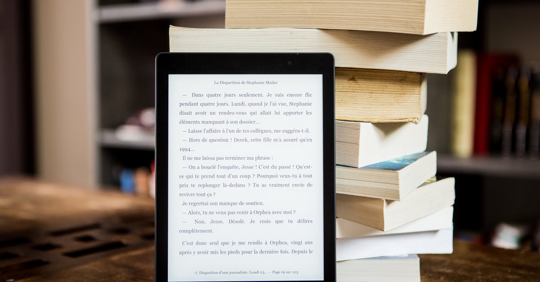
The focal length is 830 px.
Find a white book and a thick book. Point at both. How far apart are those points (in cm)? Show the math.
White book: at (406, 228), depth ~ 71.7 cm
Thick book: at (329, 42), depth ~ 69.4 cm
Offset across the image ~ 17.3 cm
Depth offset = 71.7 - 69.4 = 2.3 cm
Total distance = sqrt(offset across the image**2 + depth offset**2) = sqrt(17.3**2 + 2.3**2) = 17.5 cm
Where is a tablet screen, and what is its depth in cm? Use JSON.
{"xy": [245, 177], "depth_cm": 69.0}
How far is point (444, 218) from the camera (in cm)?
73.1
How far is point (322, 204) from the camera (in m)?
0.69
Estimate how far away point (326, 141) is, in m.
0.69
